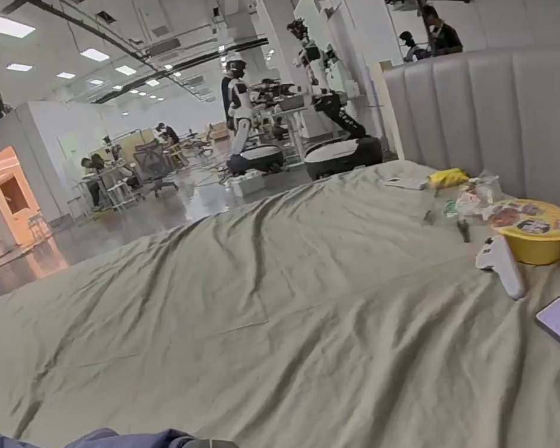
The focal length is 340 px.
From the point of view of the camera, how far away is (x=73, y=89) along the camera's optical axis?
6687 millimetres

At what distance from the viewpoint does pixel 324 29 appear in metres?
3.79

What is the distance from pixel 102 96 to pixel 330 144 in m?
6.35

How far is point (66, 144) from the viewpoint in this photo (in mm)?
6598

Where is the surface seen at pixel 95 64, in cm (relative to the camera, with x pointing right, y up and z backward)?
(-396.3, 393.2, -657.3)

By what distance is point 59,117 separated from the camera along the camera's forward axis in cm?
654.0

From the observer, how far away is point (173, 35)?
7.03 meters

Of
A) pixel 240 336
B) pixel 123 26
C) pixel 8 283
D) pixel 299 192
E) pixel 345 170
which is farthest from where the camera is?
pixel 123 26

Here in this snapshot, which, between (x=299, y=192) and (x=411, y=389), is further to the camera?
(x=299, y=192)

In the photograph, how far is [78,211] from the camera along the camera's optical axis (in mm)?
6422

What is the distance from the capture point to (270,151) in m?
4.21

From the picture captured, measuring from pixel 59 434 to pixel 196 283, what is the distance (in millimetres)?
418

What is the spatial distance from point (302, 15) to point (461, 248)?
4.52 m

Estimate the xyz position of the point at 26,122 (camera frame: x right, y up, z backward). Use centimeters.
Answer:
(-523.0, 254.3, -574.6)

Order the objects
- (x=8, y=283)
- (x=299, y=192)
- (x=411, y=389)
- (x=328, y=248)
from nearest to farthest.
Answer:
(x=411, y=389), (x=328, y=248), (x=299, y=192), (x=8, y=283)

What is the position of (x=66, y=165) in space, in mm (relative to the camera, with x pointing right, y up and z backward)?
(-4633, 1528, -6475)

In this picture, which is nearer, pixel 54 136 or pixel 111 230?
pixel 111 230

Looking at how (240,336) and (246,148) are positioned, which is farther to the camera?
(246,148)

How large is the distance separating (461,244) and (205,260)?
1.876 ft

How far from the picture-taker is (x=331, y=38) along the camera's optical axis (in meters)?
3.88

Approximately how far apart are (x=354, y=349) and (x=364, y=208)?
0.53 m

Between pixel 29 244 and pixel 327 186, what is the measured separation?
700.6cm

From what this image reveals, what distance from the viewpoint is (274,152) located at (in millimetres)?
4214
